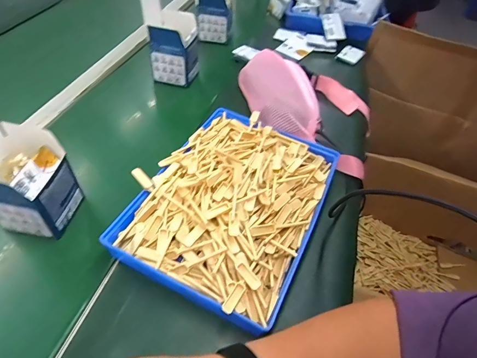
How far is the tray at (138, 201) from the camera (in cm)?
46.3
